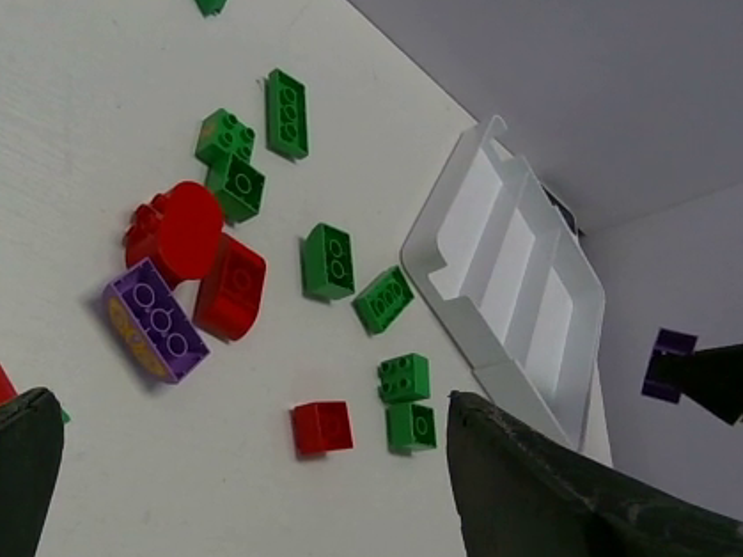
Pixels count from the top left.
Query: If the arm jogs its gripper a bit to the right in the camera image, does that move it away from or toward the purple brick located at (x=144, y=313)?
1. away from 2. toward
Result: 1
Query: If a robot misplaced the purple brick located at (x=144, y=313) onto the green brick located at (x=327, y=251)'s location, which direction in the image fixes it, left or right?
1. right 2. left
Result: 2
